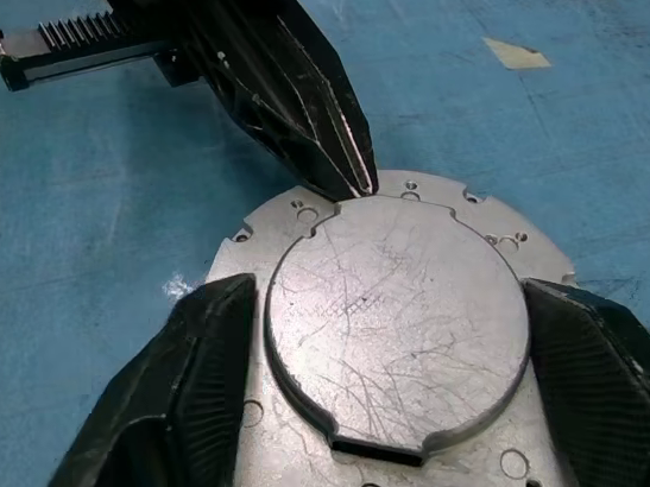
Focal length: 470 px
What is the distance between the camera and the lid located at (398, 314)?
A. 59 mm
B. 37 mm
C. 93 mm
D. 147 mm

C

How far is the lid located at (398, 314) from point (367, 219)?
A. 13 mm
B. 26 mm
C. 6 mm

B

distance point (182, 236) and point (448, 232)
A. 92 mm
B. 170 mm

A

How far back from the lens is point (448, 232)?
A. 107 mm
B. 65 mm

A

